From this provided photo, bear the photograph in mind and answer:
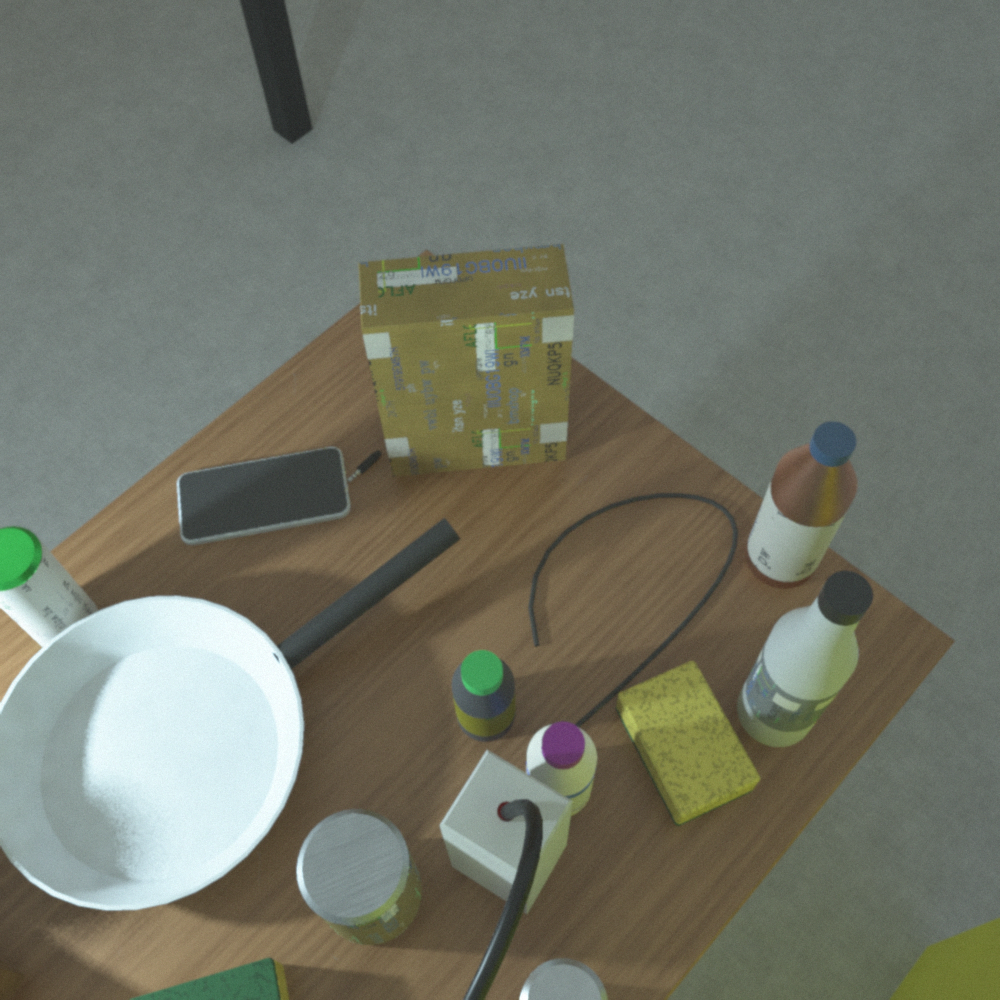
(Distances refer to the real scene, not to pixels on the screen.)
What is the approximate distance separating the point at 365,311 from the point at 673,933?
50.5cm

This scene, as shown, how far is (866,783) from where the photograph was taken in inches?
61.85

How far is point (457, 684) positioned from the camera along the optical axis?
0.82m

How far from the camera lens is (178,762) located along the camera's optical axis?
876 mm

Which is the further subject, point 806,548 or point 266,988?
point 806,548

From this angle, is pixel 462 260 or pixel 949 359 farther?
pixel 949 359

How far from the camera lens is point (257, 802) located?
0.86m

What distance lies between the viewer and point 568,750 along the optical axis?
2.499 ft

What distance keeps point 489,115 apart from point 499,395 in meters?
1.48

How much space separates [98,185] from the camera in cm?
214.6

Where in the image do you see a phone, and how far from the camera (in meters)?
[262,495], 0.984 meters

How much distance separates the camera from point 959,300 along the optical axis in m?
1.97

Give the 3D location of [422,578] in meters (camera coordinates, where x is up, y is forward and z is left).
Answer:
(-0.067, 0.951, 0.066)

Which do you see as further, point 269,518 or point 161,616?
point 269,518

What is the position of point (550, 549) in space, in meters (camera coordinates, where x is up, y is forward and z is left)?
(-0.042, 0.957, -0.043)

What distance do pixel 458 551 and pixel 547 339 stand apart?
0.711ft

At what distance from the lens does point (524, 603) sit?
938mm

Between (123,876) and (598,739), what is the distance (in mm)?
374
